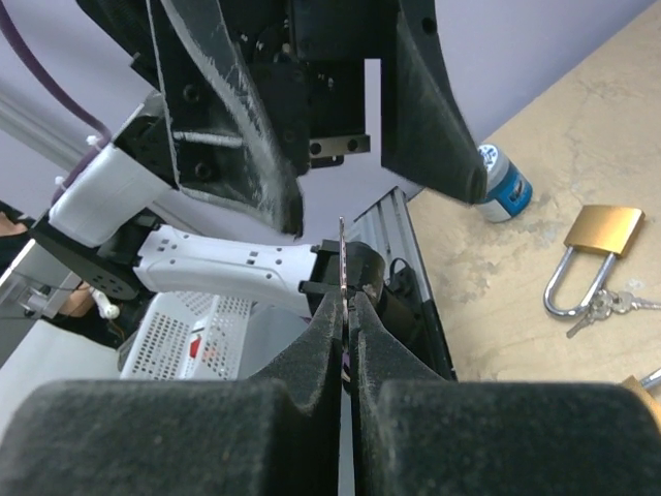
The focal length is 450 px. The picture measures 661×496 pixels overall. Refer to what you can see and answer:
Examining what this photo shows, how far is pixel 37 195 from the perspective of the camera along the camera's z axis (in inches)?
36.22

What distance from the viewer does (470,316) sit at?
1.561 feet

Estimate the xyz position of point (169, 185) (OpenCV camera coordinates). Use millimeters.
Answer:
(-127, -49, 361)

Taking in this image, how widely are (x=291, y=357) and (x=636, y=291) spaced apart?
37.0 centimetres

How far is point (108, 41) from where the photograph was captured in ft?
1.963

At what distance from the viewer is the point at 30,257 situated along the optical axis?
41.30 inches

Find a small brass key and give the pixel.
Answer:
(343,258)

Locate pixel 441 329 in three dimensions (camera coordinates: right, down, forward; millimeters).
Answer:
(125, 91, 498)

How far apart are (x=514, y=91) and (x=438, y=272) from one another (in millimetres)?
299

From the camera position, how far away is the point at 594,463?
30mm

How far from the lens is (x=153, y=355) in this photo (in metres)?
0.920

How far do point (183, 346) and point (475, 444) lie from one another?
102.0 centimetres

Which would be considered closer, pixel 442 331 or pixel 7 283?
pixel 442 331

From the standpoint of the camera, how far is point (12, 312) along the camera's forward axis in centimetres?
106.4

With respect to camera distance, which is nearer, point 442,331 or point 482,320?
point 482,320

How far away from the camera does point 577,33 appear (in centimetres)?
58.7

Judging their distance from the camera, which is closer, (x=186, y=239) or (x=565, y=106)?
(x=186, y=239)

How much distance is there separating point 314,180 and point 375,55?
0.532m
